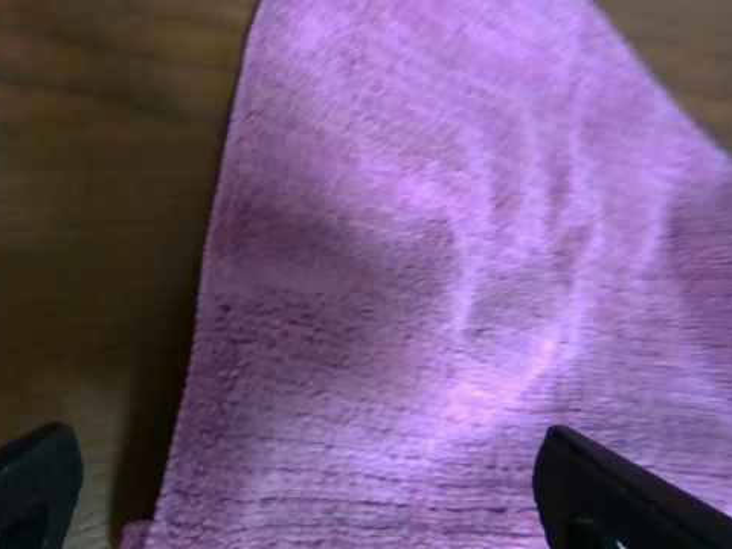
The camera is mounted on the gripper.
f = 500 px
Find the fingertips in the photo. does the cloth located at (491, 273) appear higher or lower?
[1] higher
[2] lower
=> [1] higher
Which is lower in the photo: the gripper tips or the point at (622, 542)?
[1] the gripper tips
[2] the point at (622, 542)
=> [2] the point at (622, 542)
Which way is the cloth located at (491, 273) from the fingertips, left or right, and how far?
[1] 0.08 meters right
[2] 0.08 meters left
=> [1] 0.08 meters right
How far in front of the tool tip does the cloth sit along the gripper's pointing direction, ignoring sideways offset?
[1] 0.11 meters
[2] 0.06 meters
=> [1] 0.11 meters
